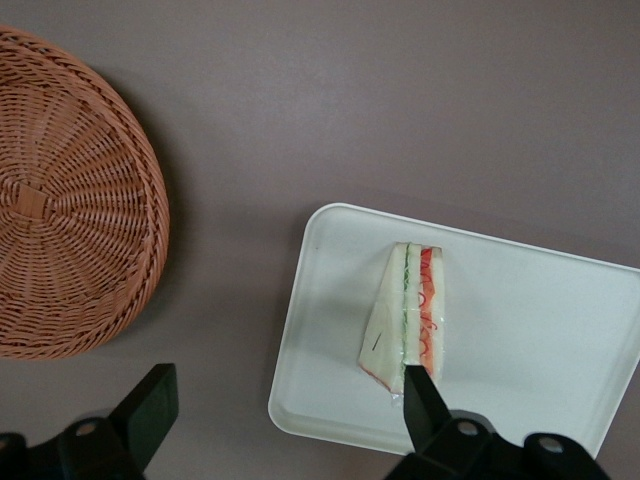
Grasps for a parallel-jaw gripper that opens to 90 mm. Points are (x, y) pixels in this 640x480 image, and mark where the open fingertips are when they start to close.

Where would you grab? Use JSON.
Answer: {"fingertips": [[365, 327], [459, 345]]}

